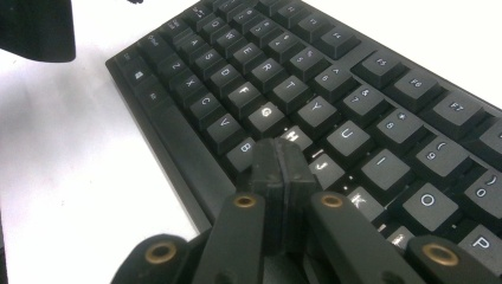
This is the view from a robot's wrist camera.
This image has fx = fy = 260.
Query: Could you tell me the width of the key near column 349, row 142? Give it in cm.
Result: 1.6
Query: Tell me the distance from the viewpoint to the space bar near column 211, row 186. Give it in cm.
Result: 11.4
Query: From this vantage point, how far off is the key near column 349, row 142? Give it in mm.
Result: 108
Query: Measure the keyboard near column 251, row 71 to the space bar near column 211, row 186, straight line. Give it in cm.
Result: 6.6
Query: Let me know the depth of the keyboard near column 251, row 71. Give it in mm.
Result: 139
